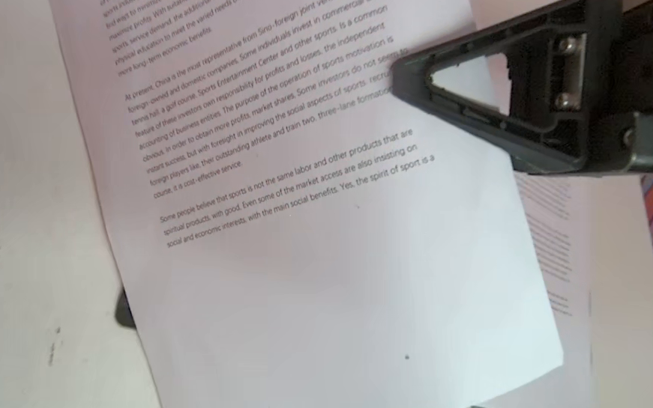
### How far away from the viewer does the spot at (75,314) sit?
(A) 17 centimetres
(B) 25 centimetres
(B)

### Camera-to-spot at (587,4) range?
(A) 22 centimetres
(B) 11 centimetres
(A)

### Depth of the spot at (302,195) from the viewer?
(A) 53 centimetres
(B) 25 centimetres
(B)

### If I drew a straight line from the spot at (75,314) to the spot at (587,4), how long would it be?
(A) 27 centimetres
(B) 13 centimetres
(A)

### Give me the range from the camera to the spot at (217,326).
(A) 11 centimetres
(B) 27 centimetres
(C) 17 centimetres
(B)

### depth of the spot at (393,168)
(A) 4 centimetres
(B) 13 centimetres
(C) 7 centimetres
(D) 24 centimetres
(D)

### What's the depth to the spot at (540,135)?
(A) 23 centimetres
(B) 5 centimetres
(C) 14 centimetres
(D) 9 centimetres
(A)

